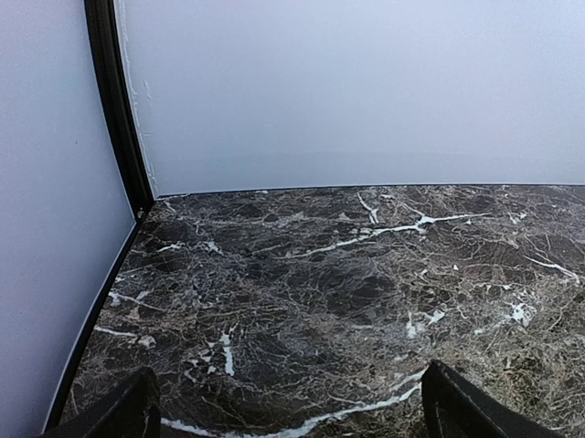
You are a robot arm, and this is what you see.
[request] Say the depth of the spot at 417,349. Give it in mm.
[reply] The spot at 417,349 sits about 217 millimeters away.
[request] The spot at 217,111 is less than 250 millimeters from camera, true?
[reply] No.
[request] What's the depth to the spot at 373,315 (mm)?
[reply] I'd estimate 250 millimeters.
